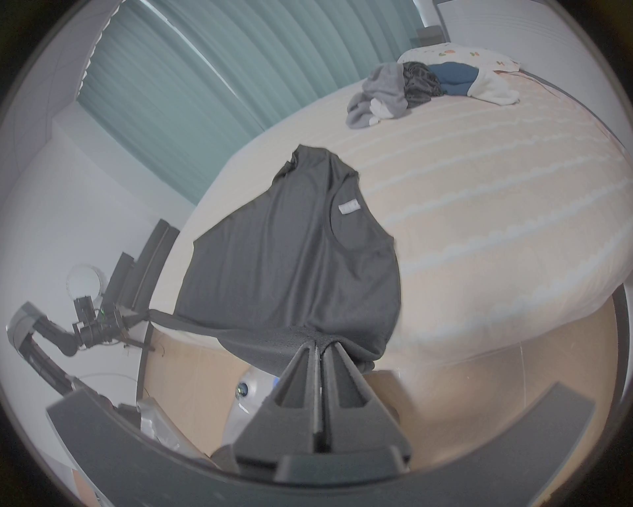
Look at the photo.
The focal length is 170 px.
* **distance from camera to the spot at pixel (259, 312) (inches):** 10.1
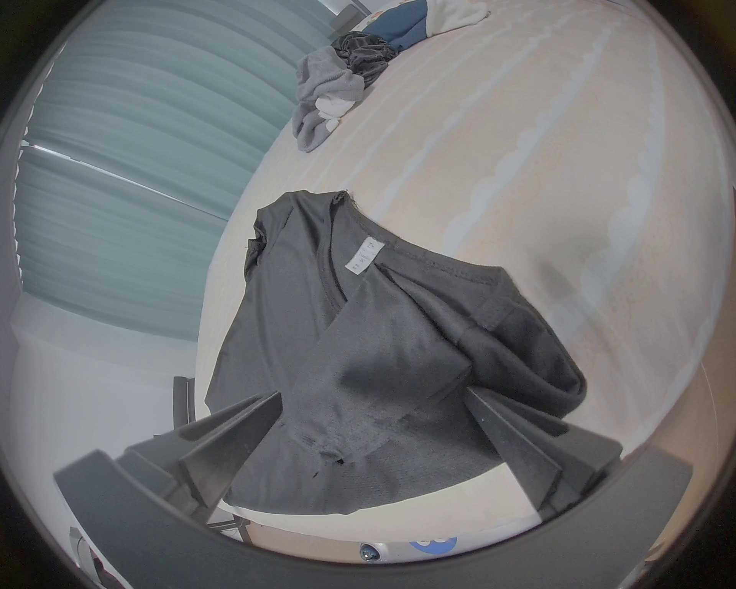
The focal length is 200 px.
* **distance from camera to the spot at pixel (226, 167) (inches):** 42.3
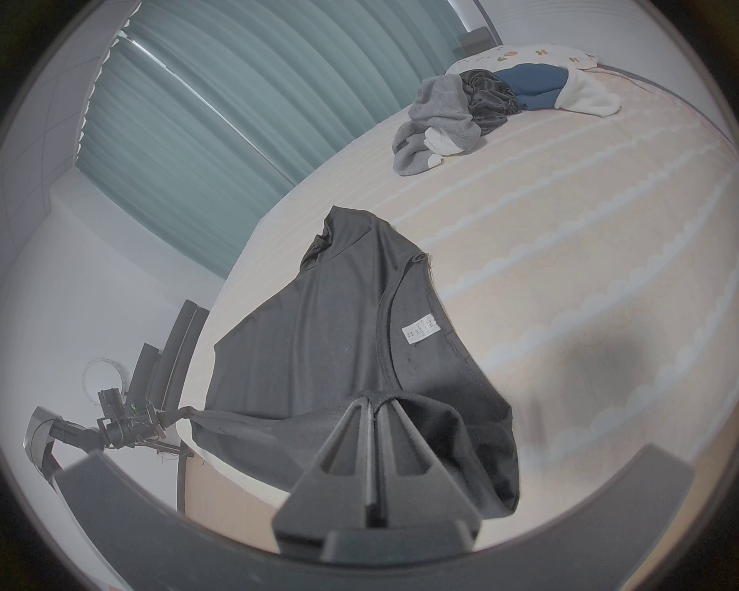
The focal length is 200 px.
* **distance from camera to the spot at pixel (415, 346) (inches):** 6.9
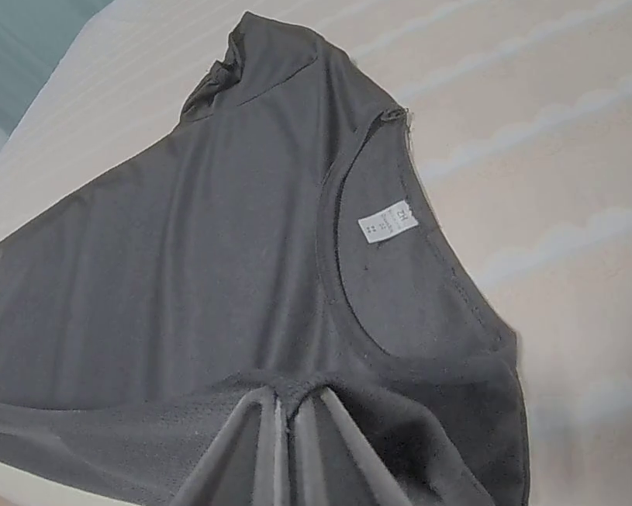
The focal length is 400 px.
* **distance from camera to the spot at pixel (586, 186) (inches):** 7.6
